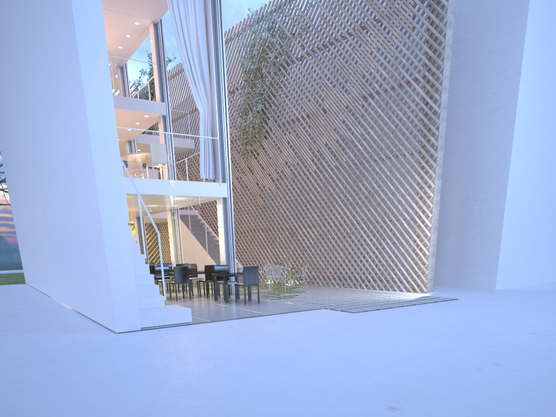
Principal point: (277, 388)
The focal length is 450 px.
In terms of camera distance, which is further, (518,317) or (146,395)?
(518,317)

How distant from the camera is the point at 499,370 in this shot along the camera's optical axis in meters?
2.24

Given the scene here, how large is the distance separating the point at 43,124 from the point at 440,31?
14.4 ft

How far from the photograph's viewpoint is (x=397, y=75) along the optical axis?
5384 millimetres

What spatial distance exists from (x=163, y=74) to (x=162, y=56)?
0.22m

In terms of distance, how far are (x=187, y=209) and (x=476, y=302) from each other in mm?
7084

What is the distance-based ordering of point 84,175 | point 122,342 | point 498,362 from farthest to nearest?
point 84,175 → point 122,342 → point 498,362

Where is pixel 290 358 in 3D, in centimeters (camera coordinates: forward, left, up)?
(260, -7, 17)

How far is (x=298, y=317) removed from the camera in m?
4.08

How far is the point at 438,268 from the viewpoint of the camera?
6.64m

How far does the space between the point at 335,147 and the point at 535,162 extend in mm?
2623

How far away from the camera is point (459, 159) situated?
6.05m

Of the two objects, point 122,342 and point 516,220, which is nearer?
point 122,342

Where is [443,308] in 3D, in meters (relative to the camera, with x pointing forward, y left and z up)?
(4.37, -1.62, 0.78)

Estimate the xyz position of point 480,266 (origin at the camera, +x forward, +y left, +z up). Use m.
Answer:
(6.09, -2.76, 1.66)

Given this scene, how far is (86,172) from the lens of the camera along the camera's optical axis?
3354 mm

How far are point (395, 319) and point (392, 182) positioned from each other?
14.0ft

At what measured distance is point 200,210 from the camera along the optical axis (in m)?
9.33

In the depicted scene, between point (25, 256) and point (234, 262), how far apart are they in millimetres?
5105

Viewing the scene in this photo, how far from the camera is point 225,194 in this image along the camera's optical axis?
5.66 metres

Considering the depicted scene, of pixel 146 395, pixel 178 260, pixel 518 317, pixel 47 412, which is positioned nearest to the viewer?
pixel 47 412

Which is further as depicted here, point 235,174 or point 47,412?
point 235,174

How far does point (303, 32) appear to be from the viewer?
20.8 feet
